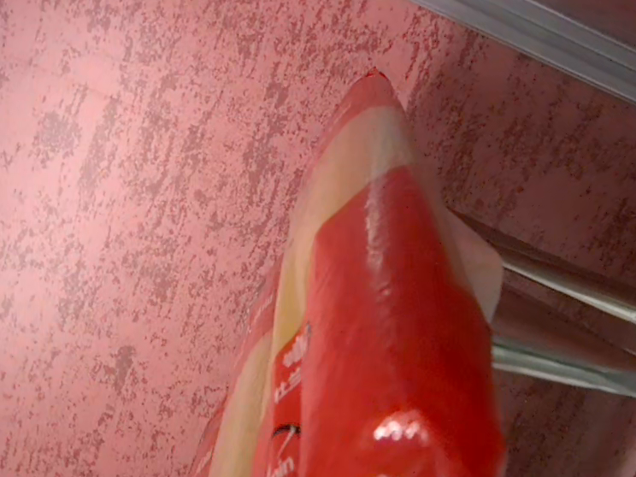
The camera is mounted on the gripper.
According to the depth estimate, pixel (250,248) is forty-eight centimetres from the camera.
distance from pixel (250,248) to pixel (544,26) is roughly twenty-eight centimetres
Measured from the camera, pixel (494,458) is seven centimetres away.
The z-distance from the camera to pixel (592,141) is forty-five centimetres.
